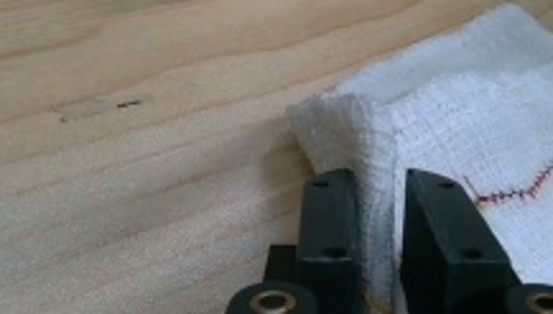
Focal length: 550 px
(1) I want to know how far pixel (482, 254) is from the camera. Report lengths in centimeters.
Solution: 6.9cm
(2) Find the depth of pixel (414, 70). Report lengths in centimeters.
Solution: 16.1cm
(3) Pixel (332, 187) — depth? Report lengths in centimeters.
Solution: 9.3cm
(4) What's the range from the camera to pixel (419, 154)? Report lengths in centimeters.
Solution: 13.2cm
